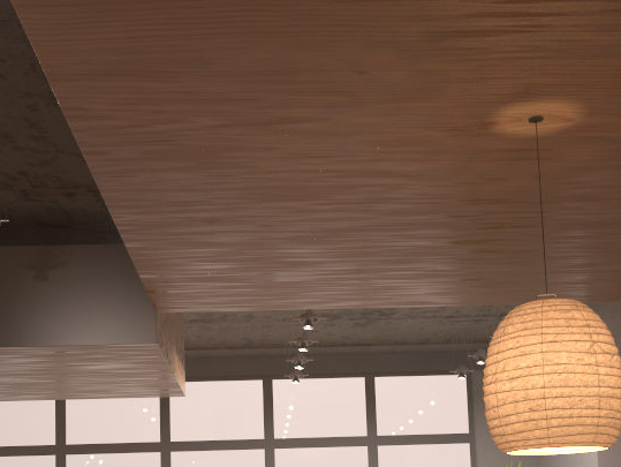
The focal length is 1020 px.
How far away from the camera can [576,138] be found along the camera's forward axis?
3436 millimetres

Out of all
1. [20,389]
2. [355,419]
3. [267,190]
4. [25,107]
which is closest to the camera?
[267,190]

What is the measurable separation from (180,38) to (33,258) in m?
3.33

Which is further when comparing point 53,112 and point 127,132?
point 53,112

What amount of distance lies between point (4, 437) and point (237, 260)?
5976 millimetres

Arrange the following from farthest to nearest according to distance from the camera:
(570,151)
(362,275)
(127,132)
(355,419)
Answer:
(355,419) > (362,275) > (570,151) > (127,132)

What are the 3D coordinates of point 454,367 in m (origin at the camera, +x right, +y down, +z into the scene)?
(1.44, 1.32, 10.09)

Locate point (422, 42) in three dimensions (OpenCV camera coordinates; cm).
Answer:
(29, -49, 276)

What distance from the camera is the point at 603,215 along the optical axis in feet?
13.9

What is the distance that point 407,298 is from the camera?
5534mm

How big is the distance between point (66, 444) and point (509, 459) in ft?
14.4

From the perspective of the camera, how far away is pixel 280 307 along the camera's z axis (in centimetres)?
564

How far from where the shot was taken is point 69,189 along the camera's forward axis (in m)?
5.51

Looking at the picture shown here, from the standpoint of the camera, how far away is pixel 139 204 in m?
3.91

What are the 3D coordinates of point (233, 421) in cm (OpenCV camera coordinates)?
(-76, 183, 986)

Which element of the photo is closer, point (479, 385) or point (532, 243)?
point (532, 243)

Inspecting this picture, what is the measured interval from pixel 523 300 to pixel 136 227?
2.45 m

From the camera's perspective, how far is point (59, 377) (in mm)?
6620

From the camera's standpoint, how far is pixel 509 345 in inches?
116

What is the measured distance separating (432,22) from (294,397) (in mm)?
7616

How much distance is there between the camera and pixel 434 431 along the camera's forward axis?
9.93 metres

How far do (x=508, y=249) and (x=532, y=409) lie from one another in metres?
1.92

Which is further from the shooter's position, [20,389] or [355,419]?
[355,419]
